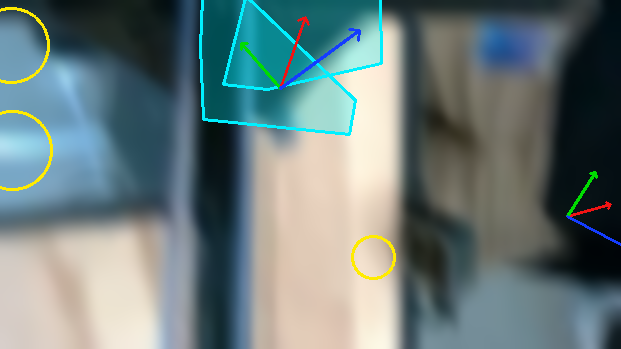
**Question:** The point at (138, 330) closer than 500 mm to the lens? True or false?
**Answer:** true

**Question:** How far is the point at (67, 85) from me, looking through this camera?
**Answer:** The scene depth at the point at (67, 85) is 206 mm.

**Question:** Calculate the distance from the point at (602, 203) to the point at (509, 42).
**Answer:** In the real scene, the point at (602, 203) and the point at (509, 42) are separated by 270 mm, point to point.

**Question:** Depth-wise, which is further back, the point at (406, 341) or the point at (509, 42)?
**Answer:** Measured from the camera, the farther of the point at (406, 341) and the point at (509, 42) is the point at (509, 42).

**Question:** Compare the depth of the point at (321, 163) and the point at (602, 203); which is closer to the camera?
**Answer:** The nearer to the camera, of the point at (321, 163) and the point at (602, 203), is the point at (321, 163).

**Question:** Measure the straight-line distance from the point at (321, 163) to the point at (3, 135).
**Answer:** distance from the point at (321, 163) to the point at (3, 135) is roughly 179 mm

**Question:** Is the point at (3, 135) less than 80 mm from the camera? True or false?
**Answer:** false

